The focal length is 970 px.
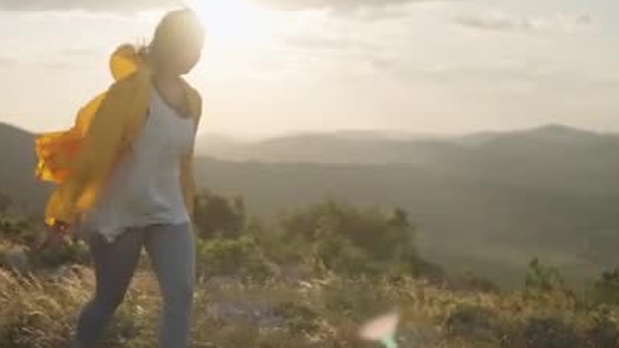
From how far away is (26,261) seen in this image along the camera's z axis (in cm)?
1045

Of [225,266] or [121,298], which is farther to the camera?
[225,266]

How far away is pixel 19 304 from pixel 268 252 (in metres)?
13.0

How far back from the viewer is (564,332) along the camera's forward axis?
8.43 m

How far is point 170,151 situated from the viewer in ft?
18.0

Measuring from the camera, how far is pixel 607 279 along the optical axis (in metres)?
17.3

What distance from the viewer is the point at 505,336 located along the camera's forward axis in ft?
27.7

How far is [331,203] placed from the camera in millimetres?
41820

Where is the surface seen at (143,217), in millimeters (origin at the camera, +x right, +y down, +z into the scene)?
(-929, 243, 5417)

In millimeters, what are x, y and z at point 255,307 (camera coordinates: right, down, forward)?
(-448, 1112, 8066)

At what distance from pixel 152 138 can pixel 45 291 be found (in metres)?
3.02

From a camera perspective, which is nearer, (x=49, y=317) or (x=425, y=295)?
(x=49, y=317)

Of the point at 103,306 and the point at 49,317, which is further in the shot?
the point at 49,317

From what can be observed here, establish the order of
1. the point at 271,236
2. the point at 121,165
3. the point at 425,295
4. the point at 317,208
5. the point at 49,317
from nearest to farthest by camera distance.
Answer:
the point at 121,165 < the point at 49,317 < the point at 425,295 < the point at 271,236 < the point at 317,208

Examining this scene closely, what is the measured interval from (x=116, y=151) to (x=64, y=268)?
5526 millimetres

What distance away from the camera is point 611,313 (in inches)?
361

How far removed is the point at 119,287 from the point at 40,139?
98 centimetres

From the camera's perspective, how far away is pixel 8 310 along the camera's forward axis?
7.04 m

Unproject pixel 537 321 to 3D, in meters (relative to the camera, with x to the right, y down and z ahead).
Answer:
(2.03, 1.32, 8.69)

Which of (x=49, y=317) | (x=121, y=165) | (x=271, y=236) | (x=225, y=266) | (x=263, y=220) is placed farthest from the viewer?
(x=263, y=220)

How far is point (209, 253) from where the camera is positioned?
12.1 m

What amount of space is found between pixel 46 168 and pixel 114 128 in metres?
0.66

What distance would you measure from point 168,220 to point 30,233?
12.4 meters
